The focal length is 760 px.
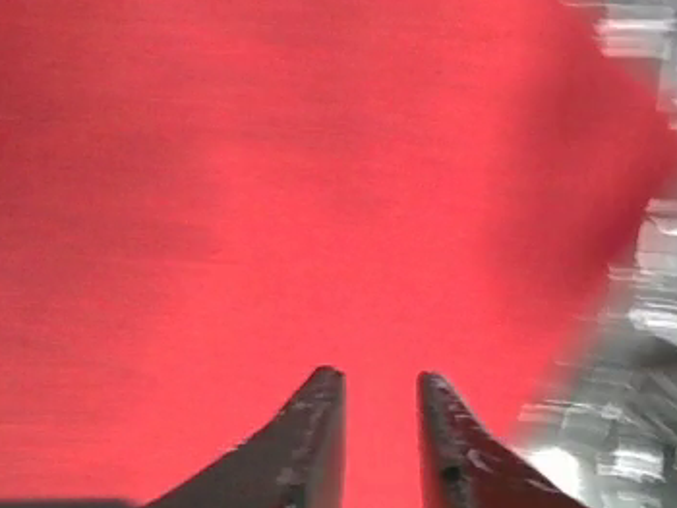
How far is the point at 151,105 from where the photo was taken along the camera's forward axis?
0.199 metres

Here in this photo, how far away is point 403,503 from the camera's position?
28.3 cm

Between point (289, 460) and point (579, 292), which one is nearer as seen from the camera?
point (289, 460)

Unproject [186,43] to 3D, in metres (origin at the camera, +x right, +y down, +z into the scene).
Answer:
(-0.038, -0.054, 0.198)

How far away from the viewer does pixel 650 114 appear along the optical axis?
11.14 inches

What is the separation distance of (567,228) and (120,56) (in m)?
0.170

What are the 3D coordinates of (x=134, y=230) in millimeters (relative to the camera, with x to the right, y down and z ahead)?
(-54, -6, 206)

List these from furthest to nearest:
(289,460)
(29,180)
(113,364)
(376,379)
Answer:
(376,379) → (113,364) → (29,180) → (289,460)

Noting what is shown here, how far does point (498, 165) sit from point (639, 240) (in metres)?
0.088

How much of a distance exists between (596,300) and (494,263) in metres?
0.062

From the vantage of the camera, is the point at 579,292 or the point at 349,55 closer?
the point at 349,55

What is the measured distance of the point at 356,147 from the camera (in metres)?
0.228

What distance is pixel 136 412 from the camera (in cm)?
22.5

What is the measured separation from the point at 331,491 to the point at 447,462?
0.026m

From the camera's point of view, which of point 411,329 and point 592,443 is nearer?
point 411,329

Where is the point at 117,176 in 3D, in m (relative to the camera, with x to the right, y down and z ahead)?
(-0.057, -0.020, 0.200)

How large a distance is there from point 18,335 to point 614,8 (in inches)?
8.53

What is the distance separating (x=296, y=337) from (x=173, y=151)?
2.77 inches

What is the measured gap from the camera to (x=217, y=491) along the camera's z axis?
0.085 metres

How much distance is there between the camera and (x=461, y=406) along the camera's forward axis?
119 mm

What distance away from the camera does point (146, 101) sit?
198mm

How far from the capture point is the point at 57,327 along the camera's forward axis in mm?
206

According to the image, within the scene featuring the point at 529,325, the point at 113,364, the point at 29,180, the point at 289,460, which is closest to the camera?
the point at 289,460
